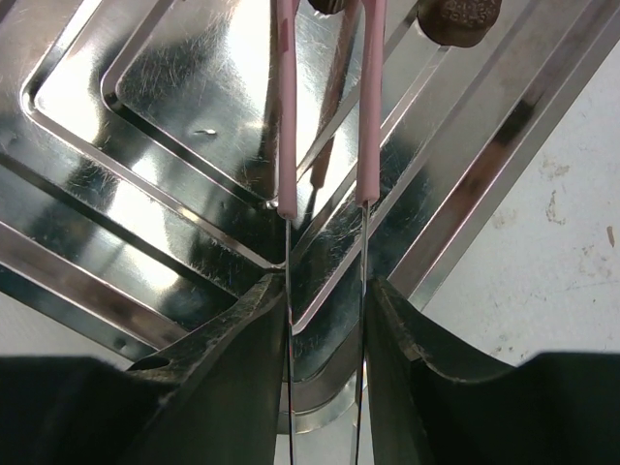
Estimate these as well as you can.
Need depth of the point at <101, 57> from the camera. 18 cm
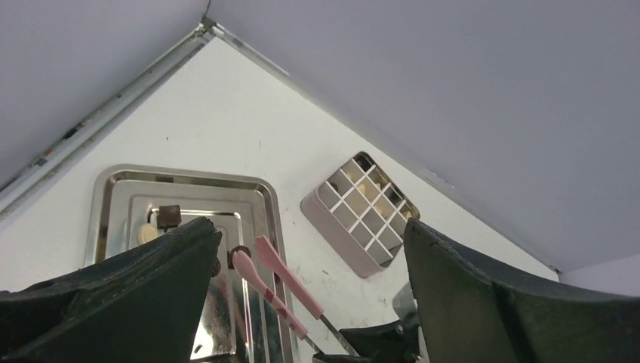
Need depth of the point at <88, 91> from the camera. 47 cm
